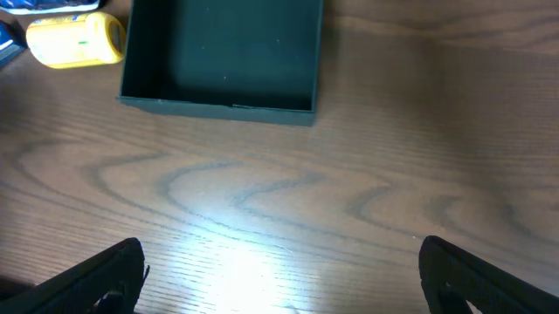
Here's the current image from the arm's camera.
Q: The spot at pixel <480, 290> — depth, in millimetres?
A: 63 millimetres
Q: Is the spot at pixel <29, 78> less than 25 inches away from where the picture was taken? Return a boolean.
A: True
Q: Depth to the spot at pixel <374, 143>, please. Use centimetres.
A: 33.8 centimetres
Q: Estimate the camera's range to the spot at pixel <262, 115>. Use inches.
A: 12.1 inches
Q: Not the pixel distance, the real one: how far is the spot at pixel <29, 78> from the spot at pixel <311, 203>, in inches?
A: 16.0 inches
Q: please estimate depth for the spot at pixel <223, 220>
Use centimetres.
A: 34.6 centimetres
